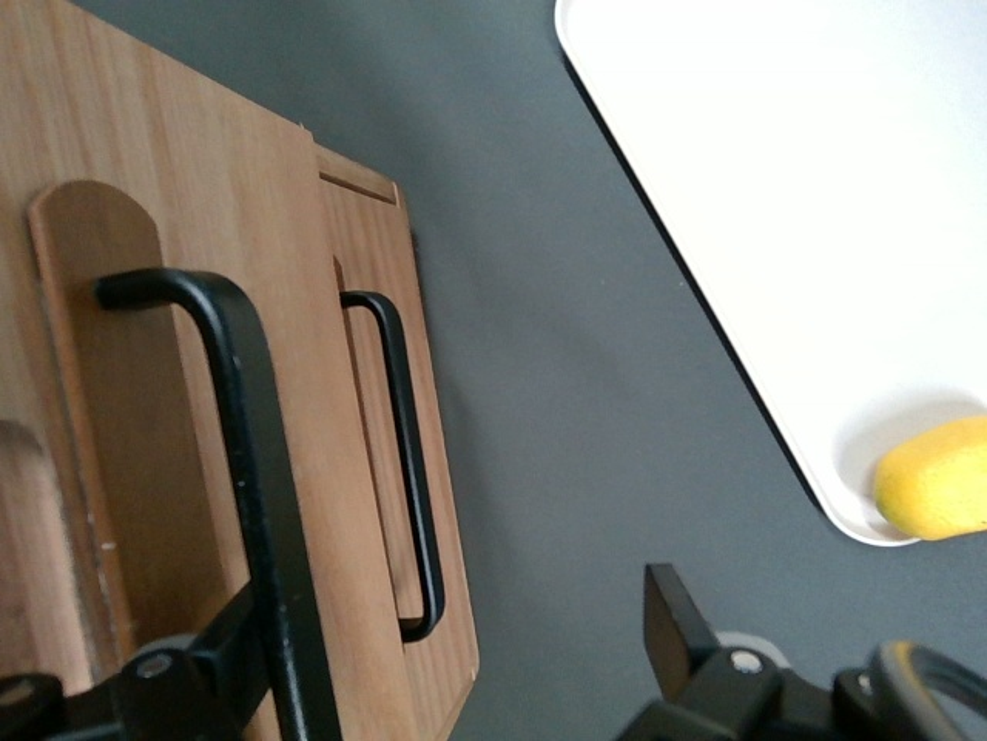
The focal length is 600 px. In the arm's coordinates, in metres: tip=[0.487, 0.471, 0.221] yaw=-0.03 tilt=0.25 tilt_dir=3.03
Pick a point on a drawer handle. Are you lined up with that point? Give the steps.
Drawer handle: pixel (255, 465)
Spot straight below the gripper: (580, 413)
Offset right in the picture ≈ -0.028 m
Offset up in the picture ≈ 0.039 m, after correcting for the viewing angle (in raw pixels, the point is below the landing spot)
Picture right, in the arm's axes = (cos(yaw), sin(yaw)) = (cos(-0.03), sin(-0.03)) = (1.000, -0.030)
Picture up, in the arm's axes = (-sin(yaw), cos(yaw)) = (0.030, 1.000)
Move = offset right × picture right + offset up × picture up = -0.028 × (1.000, -0.030) + 0.039 × (0.030, 1.000) = (-0.027, 0.040) m
Goal = tip + move = (0.487, 0.471) + (-0.027, 0.040) = (0.460, 0.511) m
Length of the move = √((-0.027)² + 0.040²) = 0.048 m
Lined up (within 0.02 m)? 0.048 ≥ 0.02, so no
